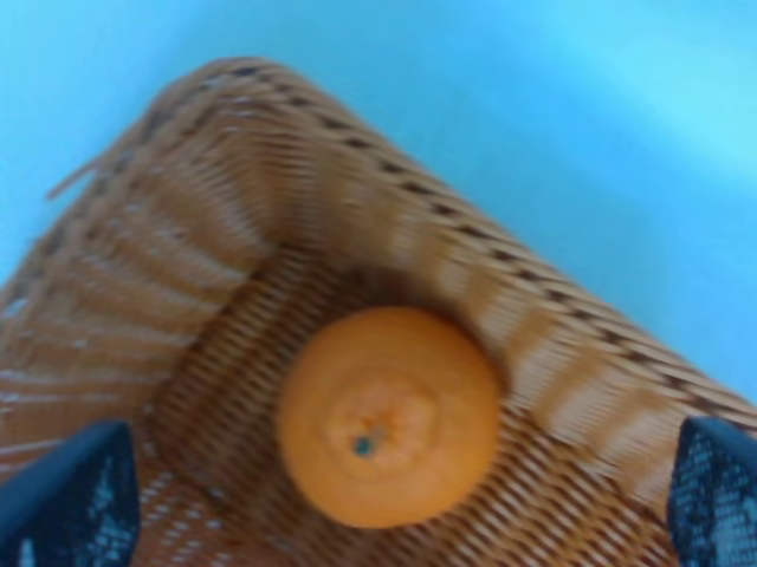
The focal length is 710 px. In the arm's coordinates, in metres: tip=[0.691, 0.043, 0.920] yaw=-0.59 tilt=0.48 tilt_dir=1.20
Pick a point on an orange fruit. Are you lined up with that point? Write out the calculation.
Orange fruit: at (387, 422)
Where the gripper would land: (431, 403)
Error right in the picture ≈ -0.015 m
Error up in the picture ≈ -0.006 m
Picture right, in the arm's axes = (cos(yaw), sin(yaw)) = (cos(-0.59), sin(-0.59)) = (0.831, -0.556)
Picture up, in the arm's axes = (-sin(yaw), cos(yaw)) = (0.556, 0.831)
Move = error right * picture right + error up * picture up = -0.015 * (0.831, -0.556) + (-0.006) * (0.556, 0.831) = (-0.016, 0.003) m
Target = tip + move = (0.691, 0.043) + (-0.016, 0.003) = (0.675, 0.046) m
Distance to move = sqrt((-0.016)^2 + 0.003^2) = 0.016 m
Lined up (within 0.02 m)? 0.016 < 0.02, so yes
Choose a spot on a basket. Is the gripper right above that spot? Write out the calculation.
Basket: at (248, 215)
Where the gripper would land: (431, 403)
Error right in the picture ≈ -0.073 m
Error up in the picture ≈ 0.074 m
Picture right, in the arm's axes = (cos(yaw), sin(yaw)) = (cos(-0.59), sin(-0.59)) = (0.831, -0.556)
Picture up, in the arm's axes = (-sin(yaw), cos(yaw)) = (0.556, 0.831)
Move = error right * picture right + error up * picture up = -0.073 * (0.831, -0.556) + 0.074 * (0.556, 0.831) = (-0.020, 0.102) m
Target = tip + move = (0.691, 0.043) + (-0.020, 0.102) = (0.671, 0.145) m
Distance to move = sqrt((-0.020)^2 + 0.102^2) = 0.104 m
Lined up (within 0.02 m)? 0.104 >= 0.02, so no
